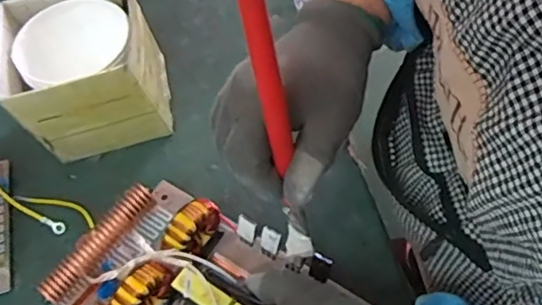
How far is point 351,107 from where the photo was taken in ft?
1.116

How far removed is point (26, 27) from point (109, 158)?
0.446 feet

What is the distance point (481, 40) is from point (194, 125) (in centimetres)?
38.2

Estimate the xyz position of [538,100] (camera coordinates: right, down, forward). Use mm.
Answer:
(97, -19, 186)

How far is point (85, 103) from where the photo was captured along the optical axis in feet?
1.588

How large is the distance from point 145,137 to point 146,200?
0.092 metres

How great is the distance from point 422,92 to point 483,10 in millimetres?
172

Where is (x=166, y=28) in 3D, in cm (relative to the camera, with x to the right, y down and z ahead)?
(-11.1, -13.6, 61.3)

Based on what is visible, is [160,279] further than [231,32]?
No

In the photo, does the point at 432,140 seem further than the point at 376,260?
No

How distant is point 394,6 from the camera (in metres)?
0.338

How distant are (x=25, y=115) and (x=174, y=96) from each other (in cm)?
13.9

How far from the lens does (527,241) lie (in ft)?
0.691

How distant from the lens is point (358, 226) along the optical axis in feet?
1.544

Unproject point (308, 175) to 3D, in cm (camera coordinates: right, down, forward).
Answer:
(2.5, 1.4, 34.3)

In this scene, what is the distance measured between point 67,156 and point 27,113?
78 millimetres

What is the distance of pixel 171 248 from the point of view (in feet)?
1.482

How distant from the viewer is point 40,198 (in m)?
0.544

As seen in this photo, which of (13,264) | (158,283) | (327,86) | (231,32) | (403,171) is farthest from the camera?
(231,32)

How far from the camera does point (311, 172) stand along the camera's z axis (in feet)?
1.122

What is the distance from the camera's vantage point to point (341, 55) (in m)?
0.337

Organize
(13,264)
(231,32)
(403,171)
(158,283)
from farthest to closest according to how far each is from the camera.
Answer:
(231,32) > (13,264) > (158,283) > (403,171)

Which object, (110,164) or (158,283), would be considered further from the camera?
(110,164)
